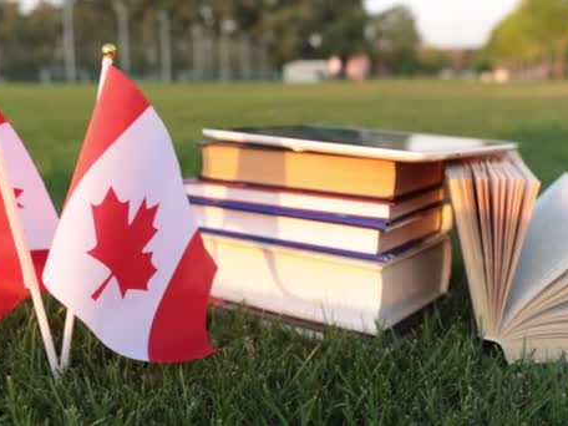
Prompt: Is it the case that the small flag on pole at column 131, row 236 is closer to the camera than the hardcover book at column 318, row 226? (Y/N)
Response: Y

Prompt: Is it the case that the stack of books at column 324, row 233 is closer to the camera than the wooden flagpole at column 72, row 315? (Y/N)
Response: N

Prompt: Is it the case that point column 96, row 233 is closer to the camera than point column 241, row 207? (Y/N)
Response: Y

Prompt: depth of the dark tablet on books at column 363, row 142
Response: 859 mm

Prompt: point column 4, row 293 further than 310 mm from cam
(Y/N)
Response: Y

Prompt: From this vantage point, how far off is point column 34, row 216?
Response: 759 mm

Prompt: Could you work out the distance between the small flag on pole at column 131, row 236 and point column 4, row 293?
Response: 133 mm

